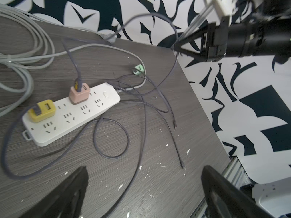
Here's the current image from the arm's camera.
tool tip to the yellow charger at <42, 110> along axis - 14.0 cm
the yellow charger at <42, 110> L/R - Left
